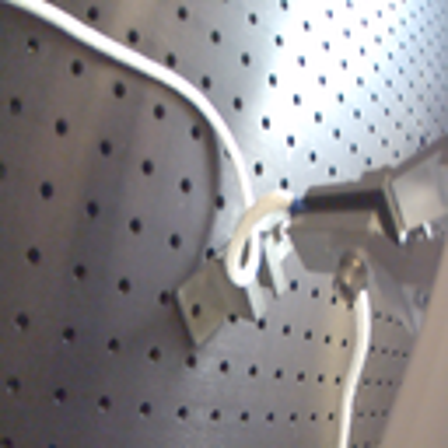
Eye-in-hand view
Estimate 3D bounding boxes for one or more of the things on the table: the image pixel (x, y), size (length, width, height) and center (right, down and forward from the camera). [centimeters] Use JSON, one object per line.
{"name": "gray metal bracket", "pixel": [208, 295], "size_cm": [3.7, 2.9, 2.9], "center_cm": [-0.2, 3.3, 20.7]}

